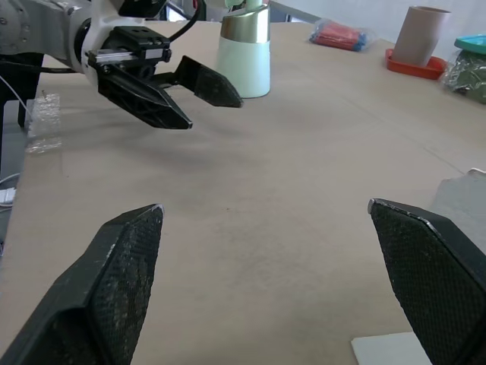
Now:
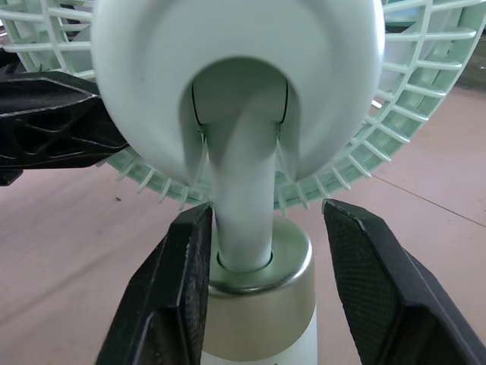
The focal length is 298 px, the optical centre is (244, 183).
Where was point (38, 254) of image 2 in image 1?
hidden
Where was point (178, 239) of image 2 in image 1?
on the gripper
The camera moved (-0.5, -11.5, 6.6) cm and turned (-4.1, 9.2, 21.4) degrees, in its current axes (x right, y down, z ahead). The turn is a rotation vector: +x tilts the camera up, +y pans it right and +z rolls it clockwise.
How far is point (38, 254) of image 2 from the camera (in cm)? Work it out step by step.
Match in image 1: hidden, so can't triangulate
Estimated depth ≈ 24.5 cm
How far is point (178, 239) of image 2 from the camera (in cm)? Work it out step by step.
Match in image 1: it moves with the camera, so can't triangulate
Estimated depth ≈ 6.9 cm
